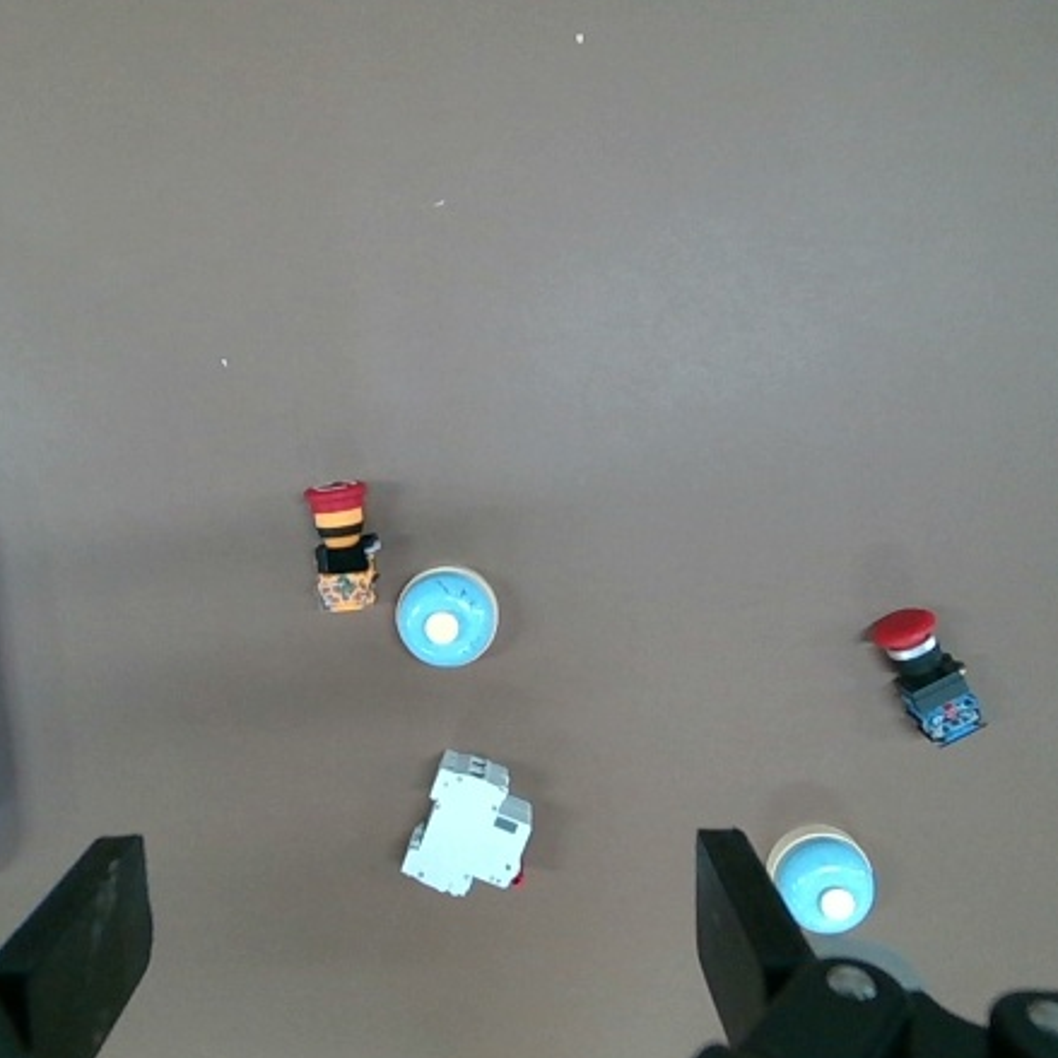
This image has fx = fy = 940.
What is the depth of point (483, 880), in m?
0.580
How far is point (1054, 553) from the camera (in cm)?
57.3
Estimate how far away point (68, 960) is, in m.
0.119
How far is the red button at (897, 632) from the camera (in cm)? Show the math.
Actual size ≈ 3.8 cm
Edges: (874, 644), (933, 615)
Apparent size = √((933 − 874)² + (644 − 615)²) = 66 px
Depth = focal length × actual size / apparent size = 940 × 3.8 / 66 = 54.1 cm
